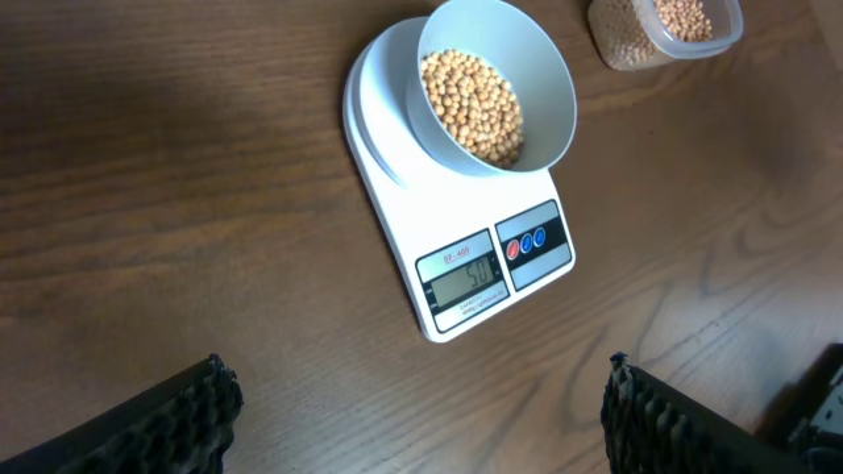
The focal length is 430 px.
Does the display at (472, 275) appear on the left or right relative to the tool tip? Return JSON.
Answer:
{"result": "right"}
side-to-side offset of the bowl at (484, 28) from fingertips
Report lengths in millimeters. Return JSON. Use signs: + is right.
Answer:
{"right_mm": 41}
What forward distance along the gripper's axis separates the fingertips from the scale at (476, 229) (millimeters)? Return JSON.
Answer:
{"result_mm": 216}
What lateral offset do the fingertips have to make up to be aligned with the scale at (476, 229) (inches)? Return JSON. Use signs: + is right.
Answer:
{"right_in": 1.5}
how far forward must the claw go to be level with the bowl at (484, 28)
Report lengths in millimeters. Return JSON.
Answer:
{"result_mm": 261}
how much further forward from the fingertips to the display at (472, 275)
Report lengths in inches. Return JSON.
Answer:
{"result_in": 7.8}
